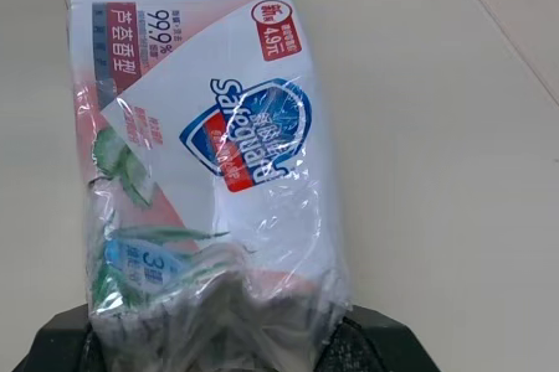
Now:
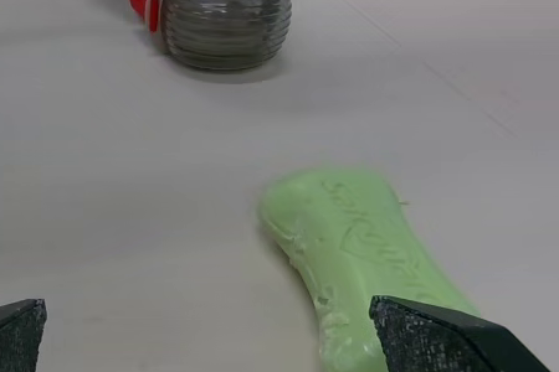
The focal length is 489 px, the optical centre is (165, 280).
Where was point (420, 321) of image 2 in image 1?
on the gripper
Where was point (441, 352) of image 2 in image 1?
on the gripper
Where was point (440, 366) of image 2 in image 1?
on the gripper
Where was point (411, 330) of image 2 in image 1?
on the gripper
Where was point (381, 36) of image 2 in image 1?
out of view
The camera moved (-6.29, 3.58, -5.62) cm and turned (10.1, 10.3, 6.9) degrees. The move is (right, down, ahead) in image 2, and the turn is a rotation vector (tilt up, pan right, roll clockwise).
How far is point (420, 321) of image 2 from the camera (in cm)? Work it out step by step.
Match in image 1: it moves with the camera, so can't triangulate
Estimated depth ~ 8.5 cm
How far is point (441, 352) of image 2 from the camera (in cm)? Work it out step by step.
Match in image 1: it moves with the camera, so can't triangulate
Estimated depth ~ 7.8 cm
